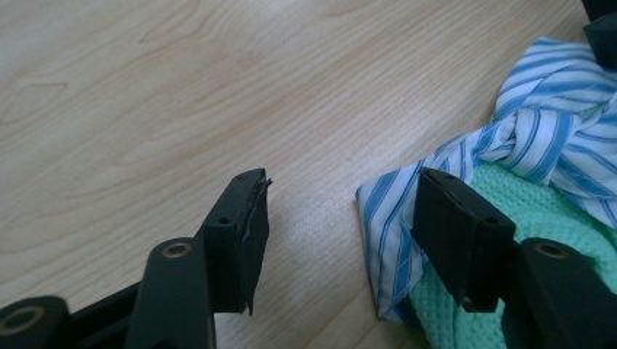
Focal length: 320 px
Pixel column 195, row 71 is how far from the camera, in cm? 14.3 centimetres.
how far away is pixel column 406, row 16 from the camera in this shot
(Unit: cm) 15.2 centimetres.
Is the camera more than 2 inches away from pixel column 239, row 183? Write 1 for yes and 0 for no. 1
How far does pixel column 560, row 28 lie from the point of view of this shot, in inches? 5.9 inches.
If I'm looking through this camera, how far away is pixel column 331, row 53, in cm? 14.6 centimetres.
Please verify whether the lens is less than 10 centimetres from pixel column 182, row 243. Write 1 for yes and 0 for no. 1
